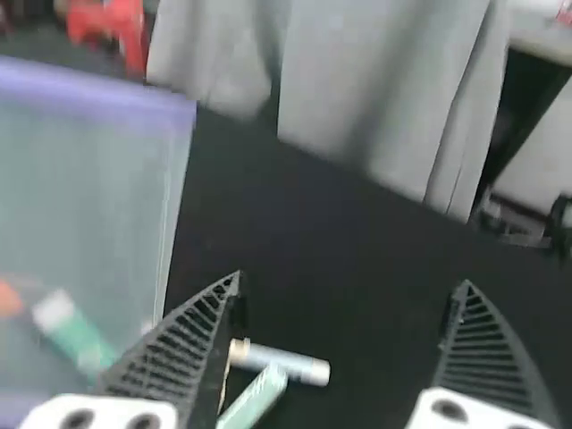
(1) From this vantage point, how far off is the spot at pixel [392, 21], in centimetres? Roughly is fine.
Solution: About 54 centimetres.
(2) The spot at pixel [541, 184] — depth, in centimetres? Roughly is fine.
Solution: About 152 centimetres.
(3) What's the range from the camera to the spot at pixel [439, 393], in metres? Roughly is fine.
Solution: About 0.07 metres.
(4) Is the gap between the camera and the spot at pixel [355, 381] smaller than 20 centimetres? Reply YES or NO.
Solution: NO.
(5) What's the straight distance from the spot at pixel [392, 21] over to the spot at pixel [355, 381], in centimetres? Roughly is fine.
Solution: About 45 centimetres.
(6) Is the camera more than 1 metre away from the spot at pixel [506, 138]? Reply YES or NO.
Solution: YES.
